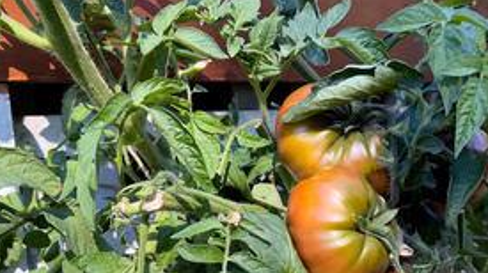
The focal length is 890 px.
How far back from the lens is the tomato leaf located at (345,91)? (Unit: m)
Roughly 0.590m from the viewpoint.
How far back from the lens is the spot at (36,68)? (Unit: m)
Roughly 0.789m from the viewpoint.
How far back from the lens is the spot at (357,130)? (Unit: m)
Roughly 0.642m from the viewpoint.
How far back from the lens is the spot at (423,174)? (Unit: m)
Roughly 0.645m from the viewpoint.
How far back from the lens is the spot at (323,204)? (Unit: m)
Roughly 0.584m from the viewpoint.
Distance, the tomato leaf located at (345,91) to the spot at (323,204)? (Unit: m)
Somewhere around 0.077m.
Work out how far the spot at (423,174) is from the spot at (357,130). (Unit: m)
roughly 0.057m
